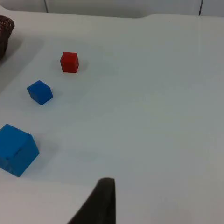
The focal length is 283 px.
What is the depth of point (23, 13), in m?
0.742
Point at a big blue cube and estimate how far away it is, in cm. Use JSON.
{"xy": [11, 149], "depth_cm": 40.8}
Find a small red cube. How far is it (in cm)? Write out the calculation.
Position in the image: (69, 61)
Opposite edges: (68, 72), (70, 52)
Size in pixels = √((70 - 68)² + (72 - 52)²) = 20 px
Real size ≈ 4.1 cm
Depth = focal length × real size / size in pixels = 283 × 4.1 / 20 = 58.0 cm
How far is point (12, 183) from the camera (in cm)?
42.9
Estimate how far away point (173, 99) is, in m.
0.540
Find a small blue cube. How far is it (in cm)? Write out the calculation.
Position in the image: (40, 92)
Opposite edges: (34, 83), (46, 101)
Size in pixels = √((46 - 34)² + (101 - 83)²) = 22 px
Real size ≈ 4.0 cm
Depth = focal length × real size / size in pixels = 283 × 4.0 / 22 = 51.5 cm
